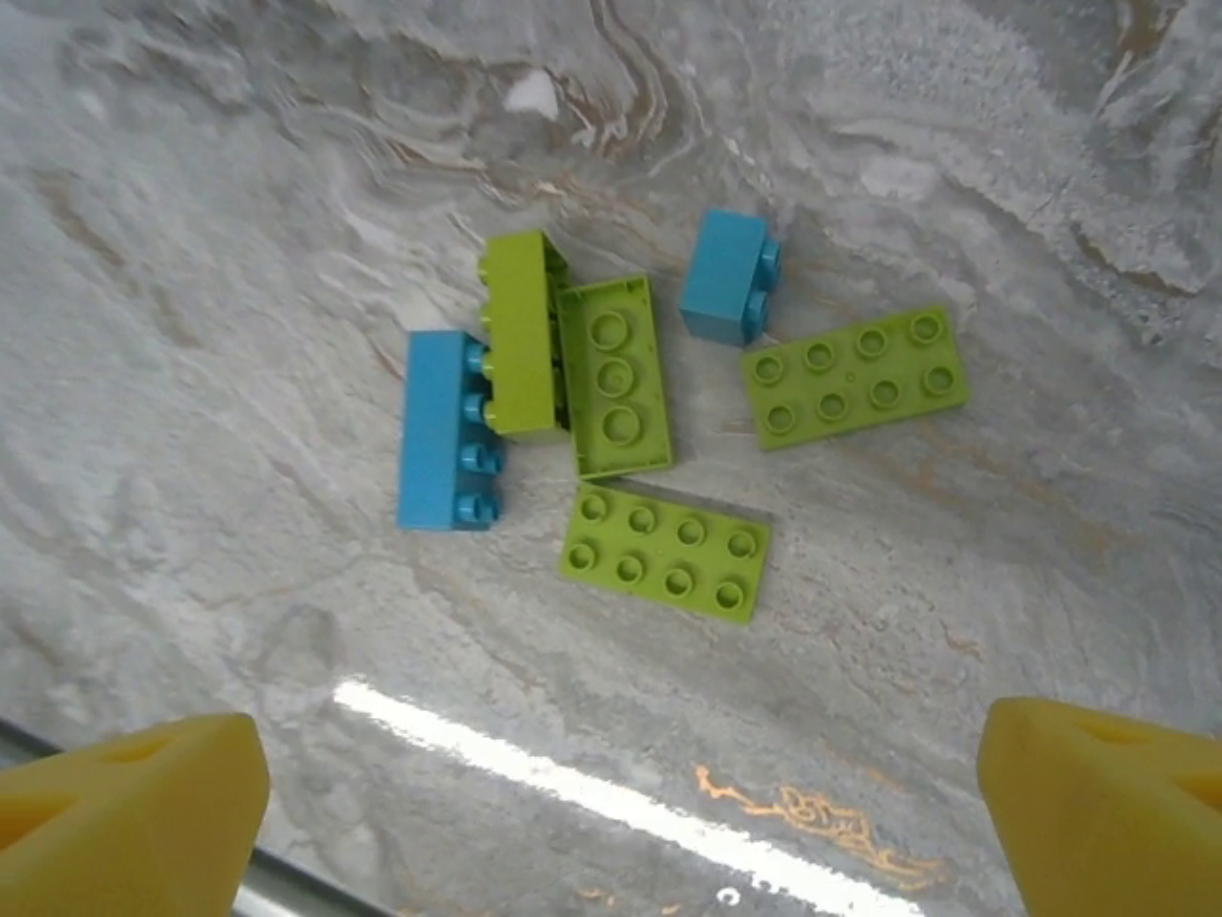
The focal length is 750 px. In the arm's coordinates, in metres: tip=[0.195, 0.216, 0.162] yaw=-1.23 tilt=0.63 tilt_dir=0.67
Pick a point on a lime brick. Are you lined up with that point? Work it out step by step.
Lime brick: pixel (884, 371)
Spot straight below the gripper: (728, 634)
Gap right in the image ≈ 0.052 m
Gap up in the image ≈ 0.080 m
Image right, in the arm's axes = (cos(yaw), sin(yaw)) = (cos(-1.23), sin(-1.23)) = (0.334, -0.942)
Image up, in the arm's axes = (-sin(yaw), cos(yaw)) = (0.942, 0.334)
Move = gap right * image right + gap up * image up = 0.052 * (0.334, -0.942) + 0.080 * (0.942, 0.334) = (0.093, -0.022) m
Goal = tip + move = (0.195, 0.216) + (0.093, -0.022) = (0.288, 0.194) m
Length of the move = sqrt(0.093^2 + (-0.022)^2) = 0.096 m
Lined up (within 0.02 m)? 0.096 >= 0.02, so no
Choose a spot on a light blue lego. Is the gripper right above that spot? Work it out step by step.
Light blue lego: pixel (451, 459)
Spot straight below the gripper: (728, 634)
Gap right in the image ≈ -0.081 m
Gap up in the image ≈ 0.056 m
Image right, in the arm's axes = (cos(yaw), sin(yaw)) = (cos(-1.23), sin(-1.23)) = (0.334, -0.942)
Image up, in the arm's axes = (-sin(yaw), cos(yaw)) = (0.942, 0.334)
Move = gap right * image right + gap up * image up = -0.081 * (0.334, -0.942) + 0.056 * (0.942, 0.334) = (0.026, 0.095) m
Goal = tip + move = (0.195, 0.216) + (0.026, 0.095) = (0.221, 0.311) m
Length of the move = sqrt(0.026^2 + 0.095^2) = 0.098 m
Lined up (within 0.02 m)? 0.098 >= 0.02, so no
